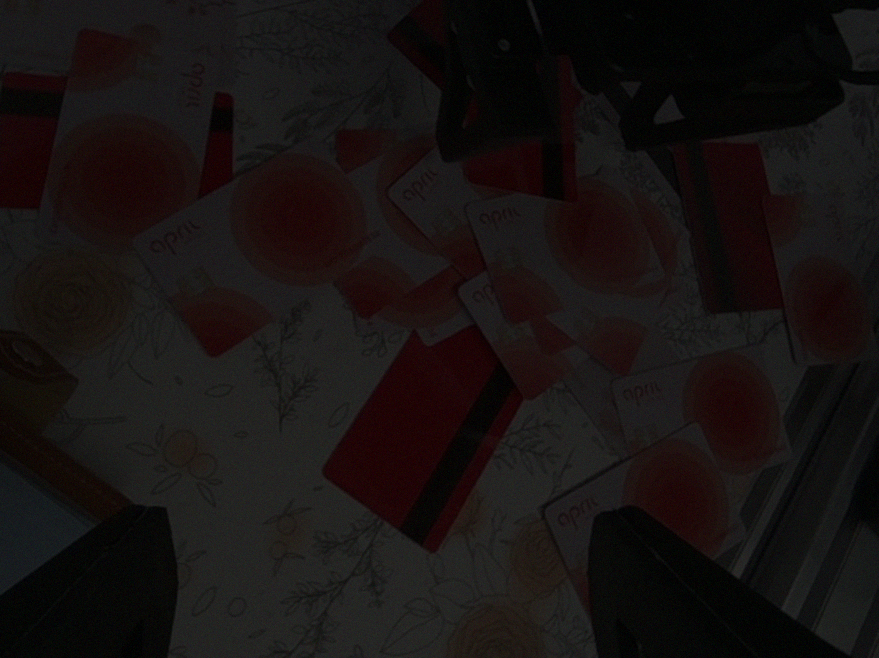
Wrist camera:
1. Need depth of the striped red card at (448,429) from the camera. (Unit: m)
0.284 m.
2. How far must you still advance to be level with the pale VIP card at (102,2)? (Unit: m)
0.231 m.
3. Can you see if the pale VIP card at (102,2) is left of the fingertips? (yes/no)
Yes.
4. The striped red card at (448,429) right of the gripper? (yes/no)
Yes.
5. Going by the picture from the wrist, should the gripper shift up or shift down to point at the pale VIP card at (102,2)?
Up.
